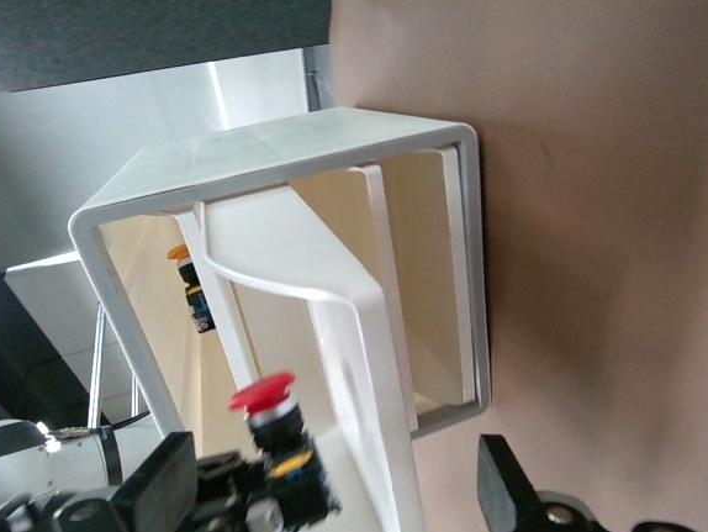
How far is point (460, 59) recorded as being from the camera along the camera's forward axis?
0.370 m

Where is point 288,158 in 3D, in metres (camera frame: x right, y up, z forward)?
(-0.047, 0.076, 0.344)

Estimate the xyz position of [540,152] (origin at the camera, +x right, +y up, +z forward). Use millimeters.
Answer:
(119, 72, 301)

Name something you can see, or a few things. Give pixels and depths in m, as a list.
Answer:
- red button (265, 396): 0.320 m

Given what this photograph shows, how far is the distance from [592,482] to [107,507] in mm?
329

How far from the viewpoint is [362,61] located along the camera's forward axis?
23.74 inches

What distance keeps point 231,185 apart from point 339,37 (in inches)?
17.22

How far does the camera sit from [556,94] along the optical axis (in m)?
0.276

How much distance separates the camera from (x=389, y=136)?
0.355 metres

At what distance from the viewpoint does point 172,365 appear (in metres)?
0.409

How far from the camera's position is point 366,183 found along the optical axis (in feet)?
1.138

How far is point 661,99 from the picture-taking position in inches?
8.28

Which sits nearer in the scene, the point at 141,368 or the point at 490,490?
the point at 490,490

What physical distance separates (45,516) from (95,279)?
198 millimetres

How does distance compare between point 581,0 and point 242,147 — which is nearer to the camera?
point 581,0

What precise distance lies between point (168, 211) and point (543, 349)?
0.940 ft

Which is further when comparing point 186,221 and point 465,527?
point 465,527

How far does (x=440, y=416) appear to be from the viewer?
1.514 feet
